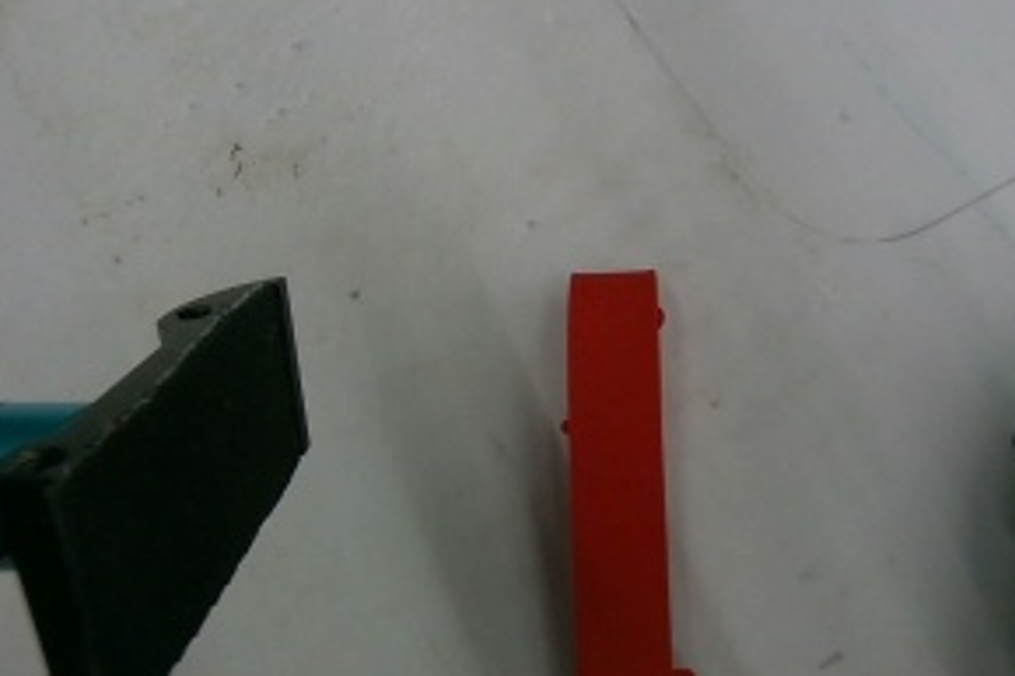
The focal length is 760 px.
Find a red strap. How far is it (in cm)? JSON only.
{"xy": [621, 562], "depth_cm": 12.6}
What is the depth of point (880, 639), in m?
0.14
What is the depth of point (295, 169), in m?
0.16
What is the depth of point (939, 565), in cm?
13.8
